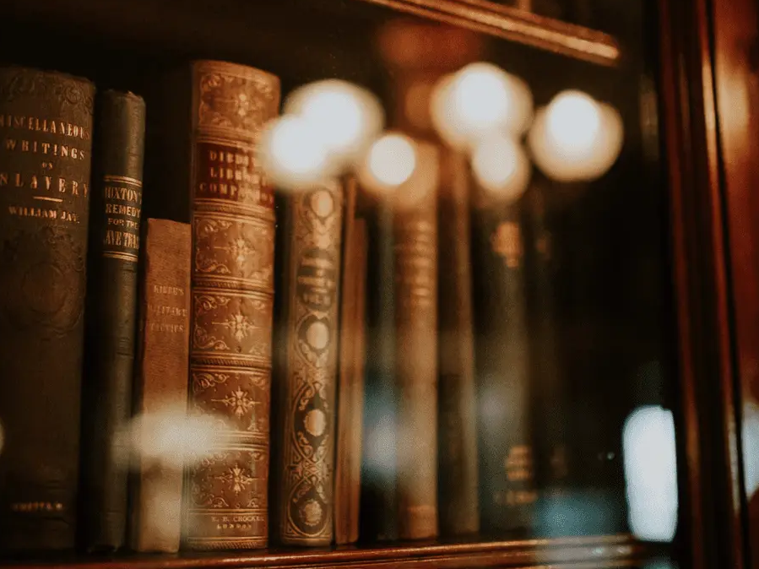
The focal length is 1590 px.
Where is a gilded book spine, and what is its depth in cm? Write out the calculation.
Location: (229, 306)
Edge pixels: (229, 548), (233, 65)
Size in pixels = √((233 - 229)² + (548 - 65)²) = 483 px
True size ≈ 21.6 cm
Distance = focal length × true size / size in pixels = 1590 × 21.6 / 483 = 71.1 cm
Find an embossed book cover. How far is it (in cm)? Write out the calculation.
Location: (31, 308)
Edge pixels: (24, 554), (40, 71)
Size in pixels = √((40 - 24)² + (554 - 71)²) = 483 px
True size ≈ 19.9 cm
Distance = focal length × true size / size in pixels = 1590 × 19.9 / 483 = 65.5 cm
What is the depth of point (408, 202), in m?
0.78
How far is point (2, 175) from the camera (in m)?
0.66
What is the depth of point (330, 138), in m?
0.77
